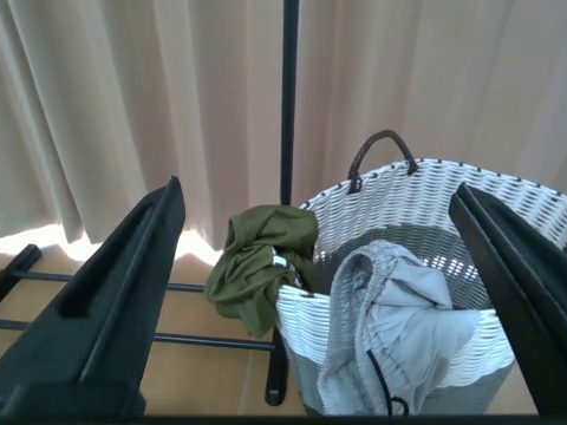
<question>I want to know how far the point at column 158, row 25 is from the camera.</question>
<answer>0.801 m</answer>
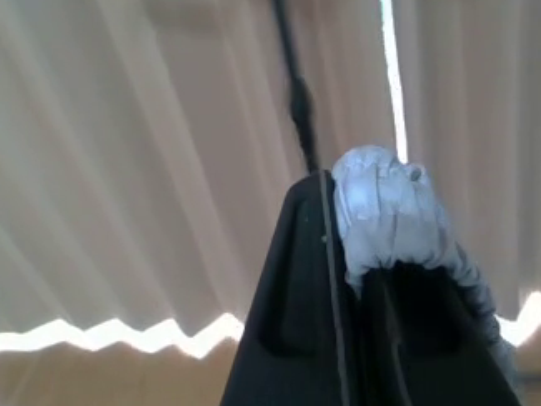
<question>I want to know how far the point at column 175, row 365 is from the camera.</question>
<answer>1.533 m</answer>
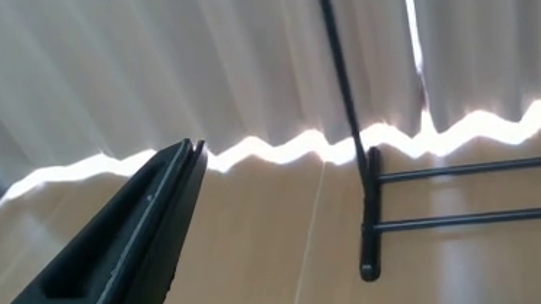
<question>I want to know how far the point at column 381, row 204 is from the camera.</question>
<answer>1.125 m</answer>
